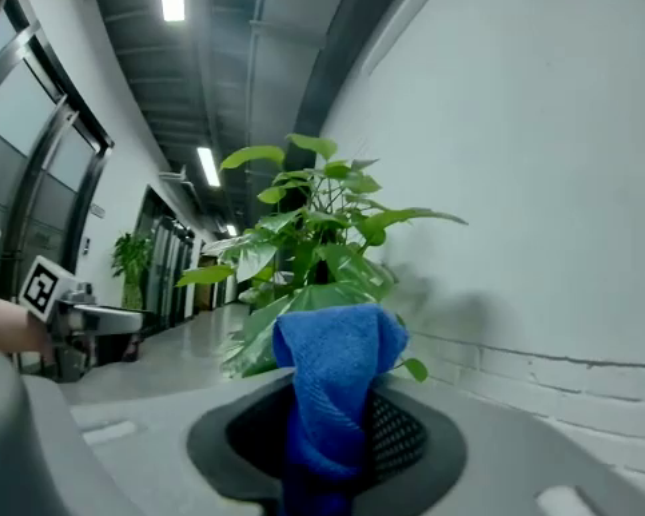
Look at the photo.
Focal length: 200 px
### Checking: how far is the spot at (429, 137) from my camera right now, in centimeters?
62.9

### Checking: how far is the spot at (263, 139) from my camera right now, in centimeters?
239.5

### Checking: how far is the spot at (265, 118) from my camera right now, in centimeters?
204.7

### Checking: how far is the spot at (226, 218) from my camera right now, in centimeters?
500.7

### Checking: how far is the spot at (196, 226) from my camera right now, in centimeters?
482.3

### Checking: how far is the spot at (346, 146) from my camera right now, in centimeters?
144.8

